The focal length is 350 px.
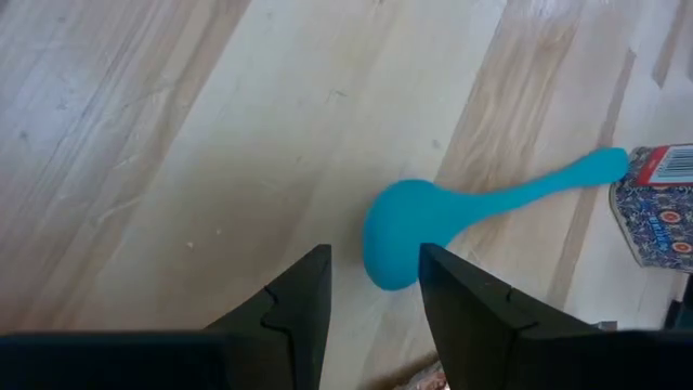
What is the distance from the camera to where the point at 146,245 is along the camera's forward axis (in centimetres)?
9.6

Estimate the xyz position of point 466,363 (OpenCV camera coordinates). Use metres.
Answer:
(0.025, 0.036, 0.075)

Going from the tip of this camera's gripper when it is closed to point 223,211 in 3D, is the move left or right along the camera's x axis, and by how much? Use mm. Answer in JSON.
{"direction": "left", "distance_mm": 48}

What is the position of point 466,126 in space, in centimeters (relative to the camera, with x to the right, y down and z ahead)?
(5.0, -3.0, 14.8)

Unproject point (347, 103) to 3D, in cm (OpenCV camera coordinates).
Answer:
(-0.1, -3.3, 12.2)

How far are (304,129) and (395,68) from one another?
0.044 m

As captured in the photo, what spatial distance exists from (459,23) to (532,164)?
75 millimetres

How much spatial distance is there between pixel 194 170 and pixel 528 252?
0.153 m

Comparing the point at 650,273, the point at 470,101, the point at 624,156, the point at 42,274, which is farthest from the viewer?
the point at 650,273

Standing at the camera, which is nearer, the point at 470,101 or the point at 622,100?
the point at 470,101

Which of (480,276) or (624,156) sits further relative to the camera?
(624,156)

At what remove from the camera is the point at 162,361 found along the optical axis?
0.035 meters

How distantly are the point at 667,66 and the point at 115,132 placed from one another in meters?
0.312

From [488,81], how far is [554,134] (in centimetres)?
5.2

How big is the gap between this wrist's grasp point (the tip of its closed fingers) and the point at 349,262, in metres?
0.019

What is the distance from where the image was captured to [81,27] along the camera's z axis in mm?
88

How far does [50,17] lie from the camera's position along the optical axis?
0.085 meters

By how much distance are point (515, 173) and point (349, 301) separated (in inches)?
3.93

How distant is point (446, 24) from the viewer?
142 millimetres

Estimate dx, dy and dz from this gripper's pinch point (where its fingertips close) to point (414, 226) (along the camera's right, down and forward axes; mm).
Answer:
(14, -8, 22)

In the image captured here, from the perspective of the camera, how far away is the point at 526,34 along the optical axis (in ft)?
0.538

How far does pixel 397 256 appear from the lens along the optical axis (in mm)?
129

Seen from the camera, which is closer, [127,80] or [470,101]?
[127,80]

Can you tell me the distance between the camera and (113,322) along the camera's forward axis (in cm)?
9.3

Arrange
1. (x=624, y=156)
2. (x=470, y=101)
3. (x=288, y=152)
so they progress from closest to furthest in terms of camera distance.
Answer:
(x=288, y=152), (x=470, y=101), (x=624, y=156)

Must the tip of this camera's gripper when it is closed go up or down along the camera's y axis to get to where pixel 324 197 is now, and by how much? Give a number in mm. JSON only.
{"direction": "up", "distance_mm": 19}

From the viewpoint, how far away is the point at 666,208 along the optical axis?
17.6cm
